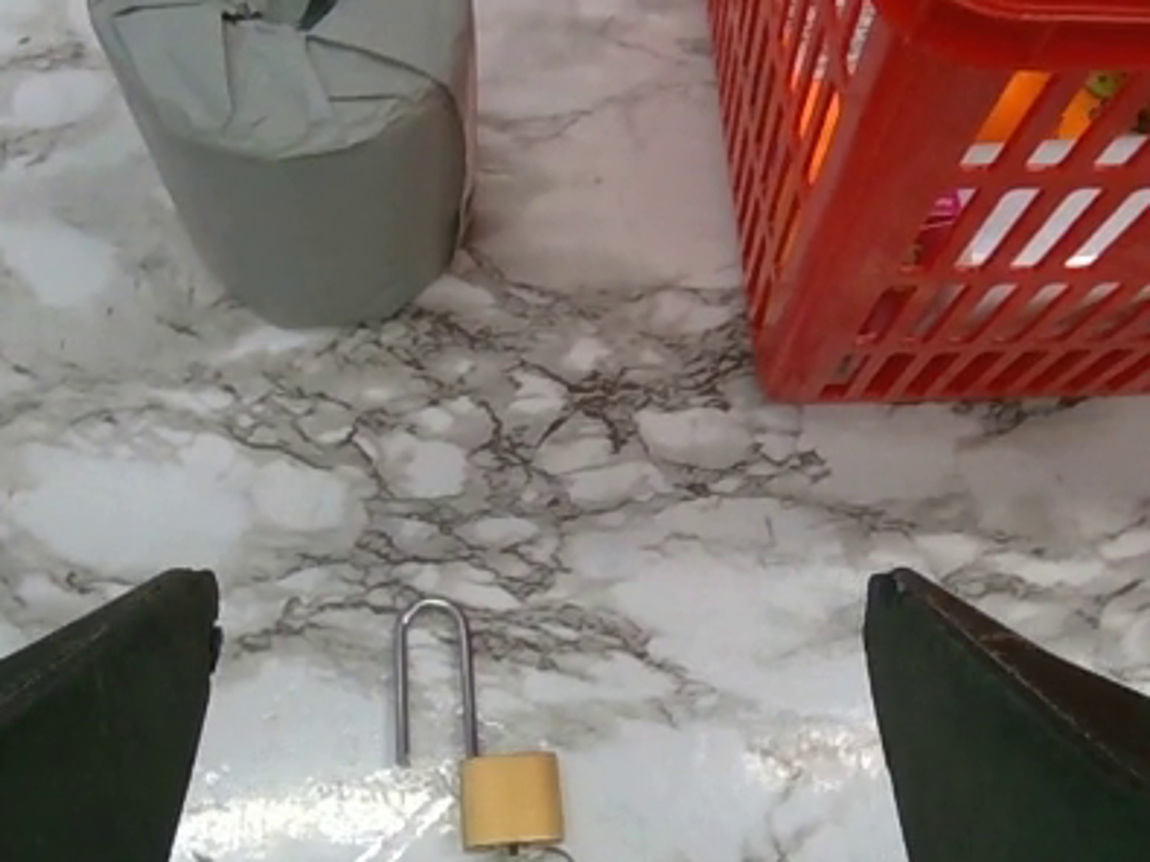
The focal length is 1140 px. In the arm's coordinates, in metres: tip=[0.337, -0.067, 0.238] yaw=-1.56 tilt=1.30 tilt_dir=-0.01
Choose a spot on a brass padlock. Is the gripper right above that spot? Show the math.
Brass padlock: pixel (510, 805)
Going straight down, the gripper lands at: (501, 809)
Error right in the image ≈ 0.003 m
Error up in the image ≈ 0.002 m
Image right, in the arm's axes = (cos(yaw), sin(yaw)) = (cos(-1.56), sin(-1.56)) = (0.011, -1.000)
Image up, in the arm's axes = (-sin(yaw), cos(yaw)) = (1.000, 0.011)
Move = error right × image right + error up × image up = 0.003 × (0.011, -1.000) + 0.002 × (1.000, 0.011) = (0.002, -0.003) m
New position = tip + move = (0.337, -0.067) + (0.002, -0.003) = (0.339, -0.070) m
Length of the move = √(0.002² + (-0.003)²) = 0.004 m
Lined up (within 0.02 m)? 0.004 < 0.02, so yes
